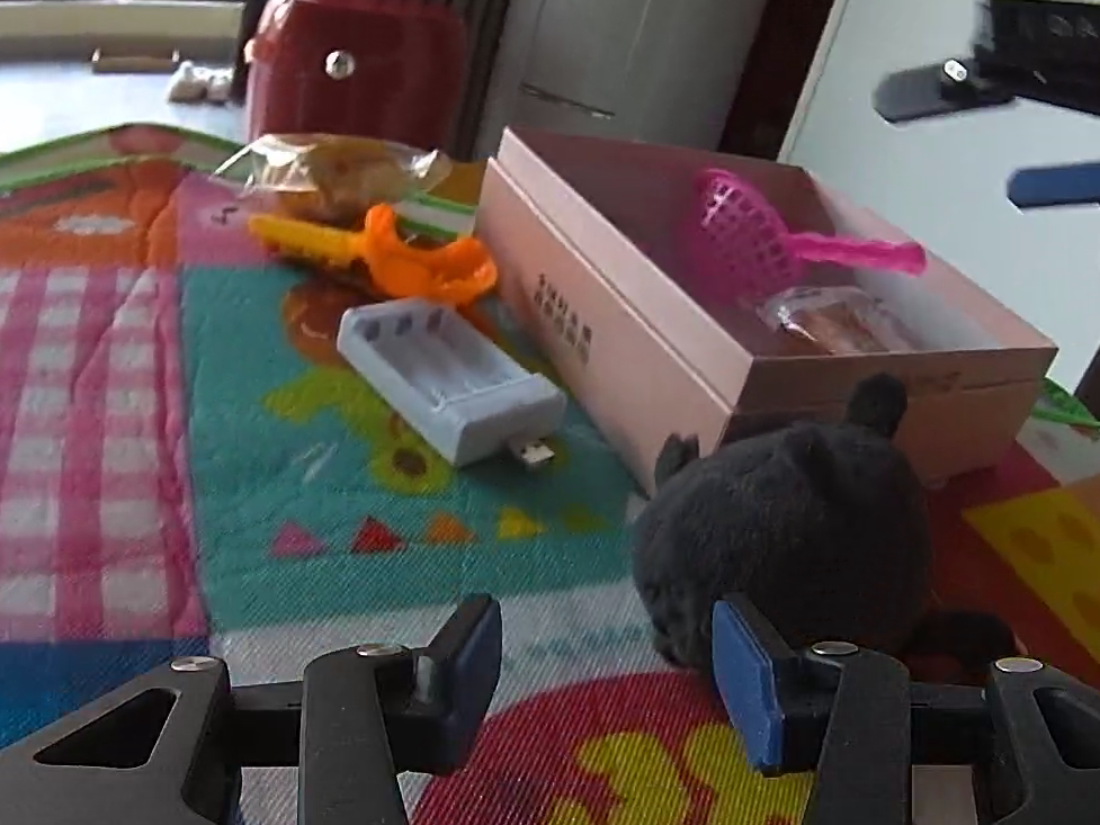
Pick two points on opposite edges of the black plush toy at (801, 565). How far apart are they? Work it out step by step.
True size ~ 7.9 cm
Edge pixels: (645, 613), (929, 526)
Size in pixels = sqrt((929 - 645)**2 + (613 - 526)**2) = 297 px
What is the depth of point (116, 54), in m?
2.23
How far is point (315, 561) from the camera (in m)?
0.22
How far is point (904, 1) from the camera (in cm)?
73.2
